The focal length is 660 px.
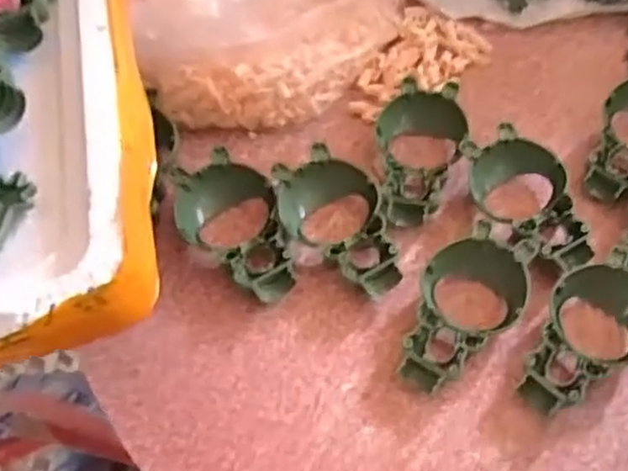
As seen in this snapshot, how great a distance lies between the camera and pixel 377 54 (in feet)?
1.57

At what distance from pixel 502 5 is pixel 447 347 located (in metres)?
0.29

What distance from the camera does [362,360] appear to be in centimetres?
37.4

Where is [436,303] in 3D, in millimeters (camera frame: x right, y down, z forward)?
(73, 40, 379)

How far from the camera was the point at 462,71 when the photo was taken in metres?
0.47

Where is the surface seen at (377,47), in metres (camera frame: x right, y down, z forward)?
(0.049, -0.134, 0.480)

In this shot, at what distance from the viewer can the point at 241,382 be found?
38.0cm

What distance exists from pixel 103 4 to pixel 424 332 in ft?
0.74

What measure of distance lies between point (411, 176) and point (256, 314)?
0.13 meters

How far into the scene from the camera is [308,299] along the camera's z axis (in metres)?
0.40

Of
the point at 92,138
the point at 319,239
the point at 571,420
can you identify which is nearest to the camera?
the point at 92,138

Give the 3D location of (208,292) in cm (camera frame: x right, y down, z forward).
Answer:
(-6.0, 3.5, 41.2)

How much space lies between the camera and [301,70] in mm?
453

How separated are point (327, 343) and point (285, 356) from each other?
25mm

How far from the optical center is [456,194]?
421mm

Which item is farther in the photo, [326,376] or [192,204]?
[192,204]

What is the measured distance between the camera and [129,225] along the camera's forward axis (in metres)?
0.27

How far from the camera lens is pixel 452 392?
35.6 centimetres

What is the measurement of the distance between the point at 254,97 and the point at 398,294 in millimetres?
167

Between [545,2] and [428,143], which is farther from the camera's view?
[545,2]

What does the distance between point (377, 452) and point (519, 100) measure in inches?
10.42

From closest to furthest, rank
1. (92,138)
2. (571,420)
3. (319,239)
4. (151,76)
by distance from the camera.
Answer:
(92,138)
(571,420)
(319,239)
(151,76)

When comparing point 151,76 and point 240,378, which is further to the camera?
point 151,76
